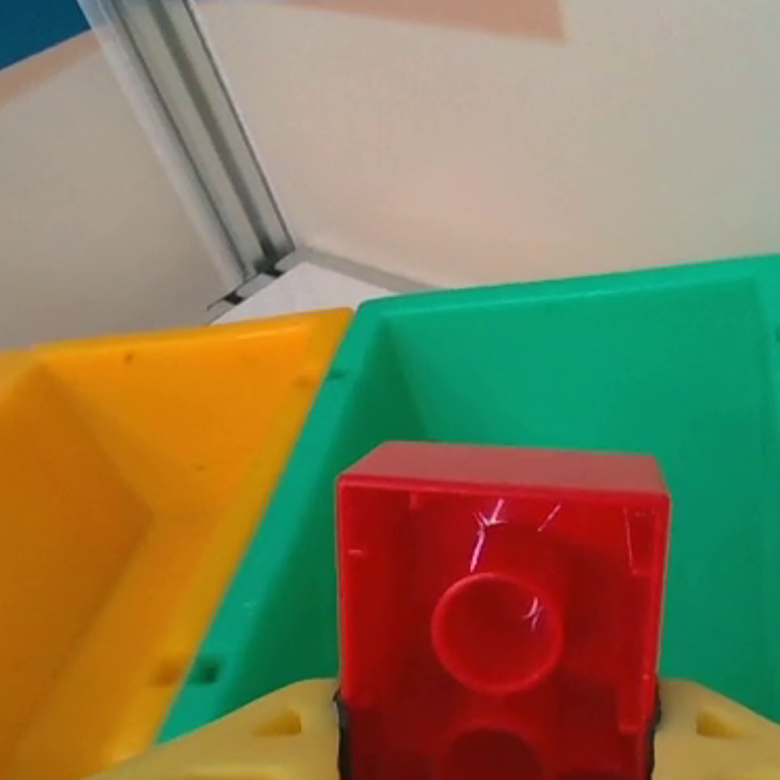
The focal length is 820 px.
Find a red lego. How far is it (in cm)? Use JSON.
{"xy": [502, 569], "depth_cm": 7.6}
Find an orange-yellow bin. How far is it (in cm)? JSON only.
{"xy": [38, 513], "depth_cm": 25.9}
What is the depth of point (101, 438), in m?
0.28
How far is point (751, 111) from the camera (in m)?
0.24
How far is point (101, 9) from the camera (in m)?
0.41
